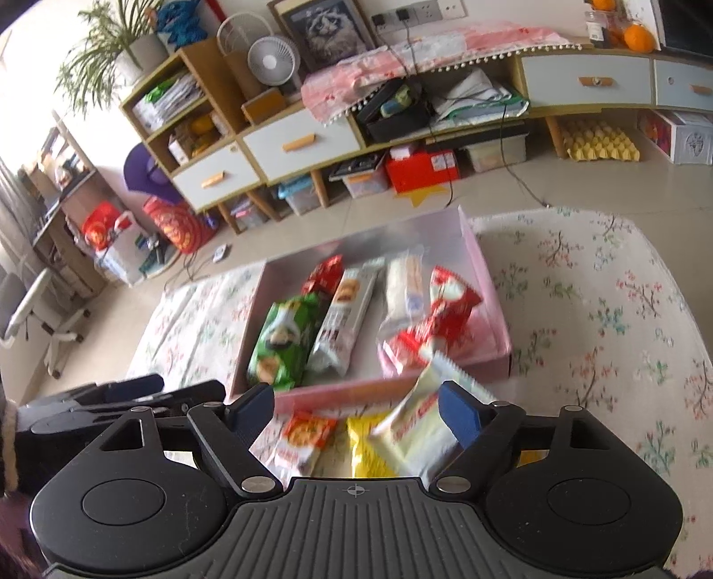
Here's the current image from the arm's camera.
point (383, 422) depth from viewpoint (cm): 24
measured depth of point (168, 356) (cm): 46
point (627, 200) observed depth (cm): 68
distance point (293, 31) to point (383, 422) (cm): 124
